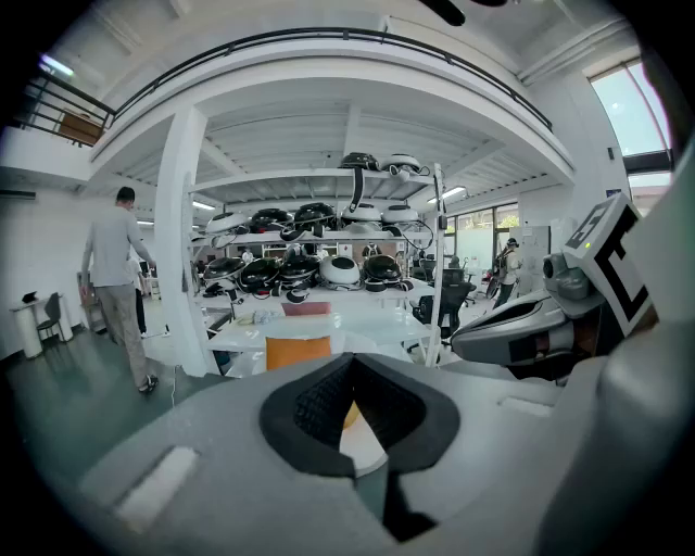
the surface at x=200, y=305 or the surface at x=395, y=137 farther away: surface at x=395, y=137
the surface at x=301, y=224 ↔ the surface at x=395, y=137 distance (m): 1.98
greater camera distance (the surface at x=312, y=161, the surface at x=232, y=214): surface at x=312, y=161
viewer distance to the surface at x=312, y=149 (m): 2.07
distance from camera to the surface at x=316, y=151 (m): 2.13
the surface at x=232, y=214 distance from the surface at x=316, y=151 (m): 1.83
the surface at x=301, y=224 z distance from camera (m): 1.04
